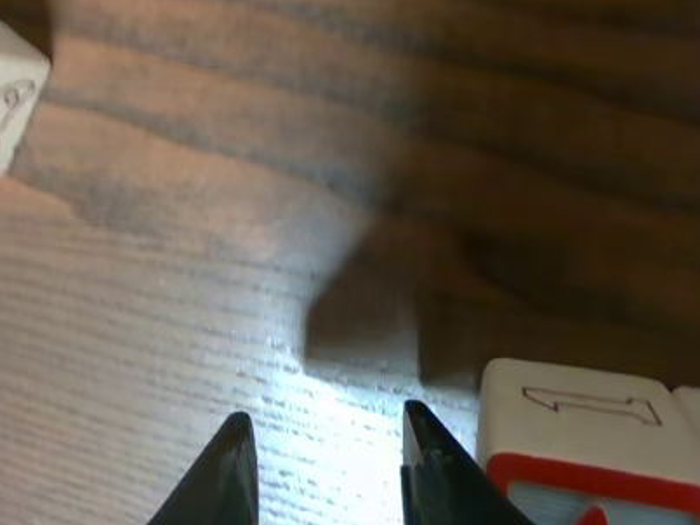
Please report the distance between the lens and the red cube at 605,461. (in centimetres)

roughly 7.8 cm

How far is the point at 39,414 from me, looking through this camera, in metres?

roughly 0.132 m

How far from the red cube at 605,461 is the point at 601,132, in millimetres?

roughly 49 mm

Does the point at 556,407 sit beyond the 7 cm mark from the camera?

yes

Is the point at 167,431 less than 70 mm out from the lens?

no

